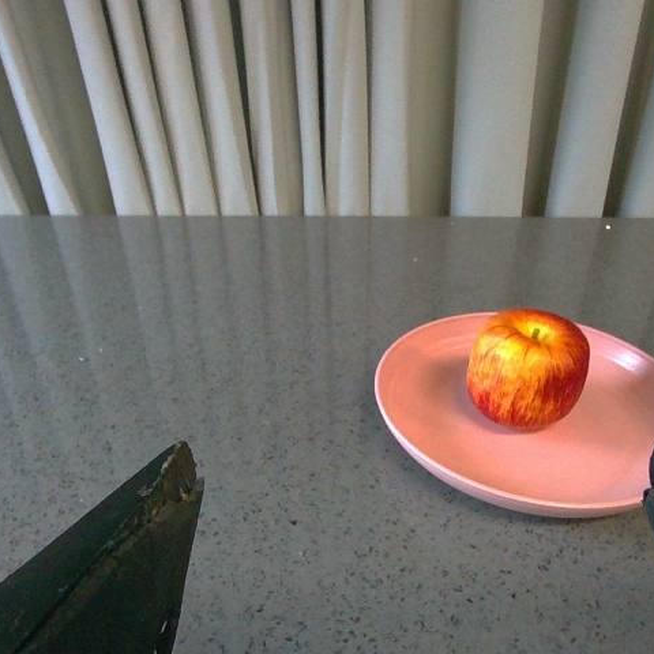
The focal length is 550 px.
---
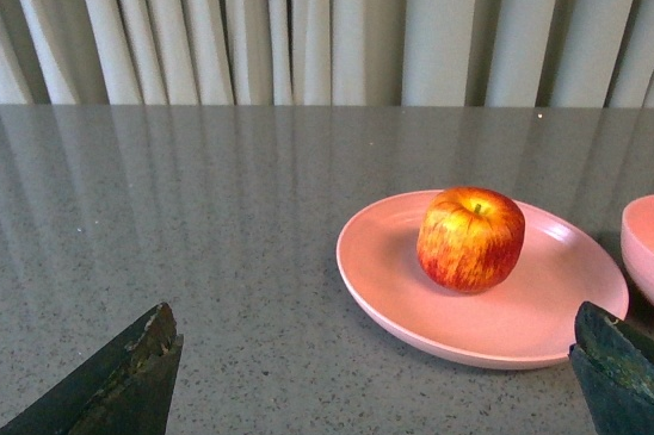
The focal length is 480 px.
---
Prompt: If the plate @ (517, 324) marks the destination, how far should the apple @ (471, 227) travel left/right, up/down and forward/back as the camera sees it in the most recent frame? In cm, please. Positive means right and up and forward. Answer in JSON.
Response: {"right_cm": 3.2, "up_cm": -6.4, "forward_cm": 0.8}

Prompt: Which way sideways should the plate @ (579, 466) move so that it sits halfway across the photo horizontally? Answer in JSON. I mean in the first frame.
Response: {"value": "left"}

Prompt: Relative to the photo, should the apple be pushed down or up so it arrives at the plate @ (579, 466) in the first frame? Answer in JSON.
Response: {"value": "down"}

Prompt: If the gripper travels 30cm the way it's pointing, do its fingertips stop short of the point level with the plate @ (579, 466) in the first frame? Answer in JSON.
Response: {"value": false}

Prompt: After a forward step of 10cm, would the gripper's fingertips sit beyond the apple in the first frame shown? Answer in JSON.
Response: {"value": false}

